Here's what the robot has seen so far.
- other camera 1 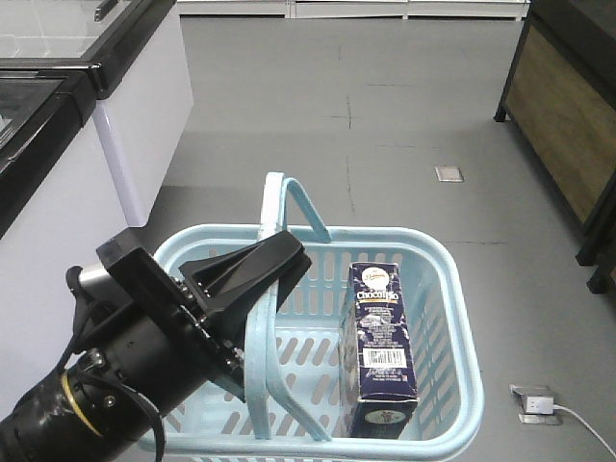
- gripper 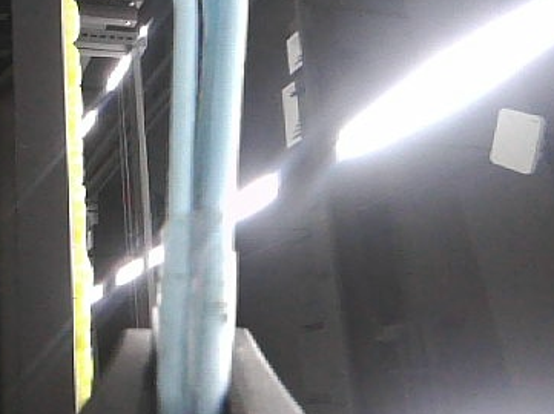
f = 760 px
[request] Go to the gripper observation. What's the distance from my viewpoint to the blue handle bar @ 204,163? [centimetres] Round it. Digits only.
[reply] 10
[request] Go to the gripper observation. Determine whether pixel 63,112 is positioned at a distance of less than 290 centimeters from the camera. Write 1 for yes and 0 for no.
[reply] 1
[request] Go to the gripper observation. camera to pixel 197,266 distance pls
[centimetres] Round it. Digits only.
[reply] 10
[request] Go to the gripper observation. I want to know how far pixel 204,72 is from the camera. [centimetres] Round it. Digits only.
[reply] 10
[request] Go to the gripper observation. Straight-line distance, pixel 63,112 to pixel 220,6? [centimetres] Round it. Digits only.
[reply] 143
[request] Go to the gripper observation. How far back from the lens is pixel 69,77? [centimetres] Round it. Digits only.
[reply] 151
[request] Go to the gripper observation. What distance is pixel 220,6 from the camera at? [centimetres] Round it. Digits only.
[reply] 10
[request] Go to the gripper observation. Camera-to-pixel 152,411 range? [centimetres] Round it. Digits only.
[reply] 9
